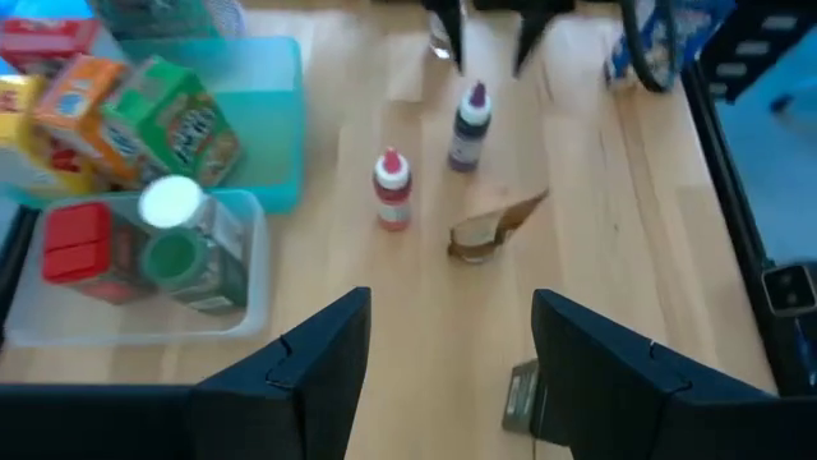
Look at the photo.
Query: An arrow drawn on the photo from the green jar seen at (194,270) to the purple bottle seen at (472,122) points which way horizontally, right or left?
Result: Right
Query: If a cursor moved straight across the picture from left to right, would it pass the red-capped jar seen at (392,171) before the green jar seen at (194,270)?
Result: No
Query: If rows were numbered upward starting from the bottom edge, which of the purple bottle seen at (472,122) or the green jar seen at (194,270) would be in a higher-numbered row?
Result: The purple bottle
